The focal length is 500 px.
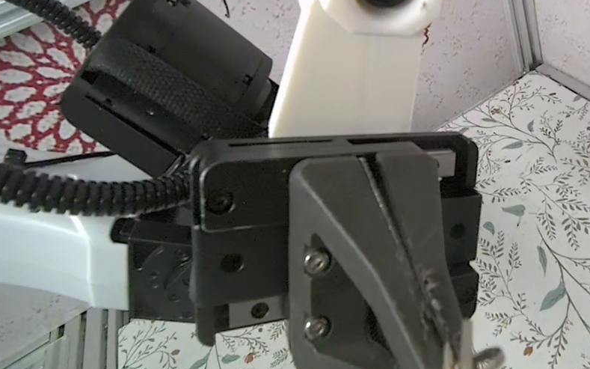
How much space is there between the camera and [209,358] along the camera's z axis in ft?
2.185

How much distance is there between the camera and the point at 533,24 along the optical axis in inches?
29.70

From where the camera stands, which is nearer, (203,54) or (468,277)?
(468,277)

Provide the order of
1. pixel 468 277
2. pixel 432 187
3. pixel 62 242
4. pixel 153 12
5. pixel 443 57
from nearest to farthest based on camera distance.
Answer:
pixel 432 187
pixel 468 277
pixel 153 12
pixel 62 242
pixel 443 57

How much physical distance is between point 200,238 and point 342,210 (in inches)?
1.86

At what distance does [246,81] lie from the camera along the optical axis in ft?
0.785

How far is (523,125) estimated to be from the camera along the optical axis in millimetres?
684

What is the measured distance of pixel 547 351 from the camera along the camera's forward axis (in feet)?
1.487

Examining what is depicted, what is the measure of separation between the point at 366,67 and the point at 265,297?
0.252ft

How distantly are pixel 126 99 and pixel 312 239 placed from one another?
0.115 metres

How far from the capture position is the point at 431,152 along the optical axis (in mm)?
183

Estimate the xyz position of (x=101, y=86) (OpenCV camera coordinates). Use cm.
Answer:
(-7.1, -3.7, 22.8)

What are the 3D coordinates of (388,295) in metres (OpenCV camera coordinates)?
(0.022, 0.024, 0.119)

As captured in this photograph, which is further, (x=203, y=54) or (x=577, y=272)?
(x=577, y=272)

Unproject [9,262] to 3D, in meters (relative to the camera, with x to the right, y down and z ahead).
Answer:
(-0.125, 0.032, 0.296)

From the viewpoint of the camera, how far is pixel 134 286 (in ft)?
0.939

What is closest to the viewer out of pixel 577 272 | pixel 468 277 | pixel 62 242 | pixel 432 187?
pixel 432 187

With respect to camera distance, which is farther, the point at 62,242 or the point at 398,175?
the point at 62,242

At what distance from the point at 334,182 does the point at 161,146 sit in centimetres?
11.2

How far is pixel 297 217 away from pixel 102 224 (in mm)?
150

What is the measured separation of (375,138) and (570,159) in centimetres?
53.9

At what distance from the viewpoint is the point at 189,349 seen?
0.693 metres

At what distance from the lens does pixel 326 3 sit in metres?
0.143
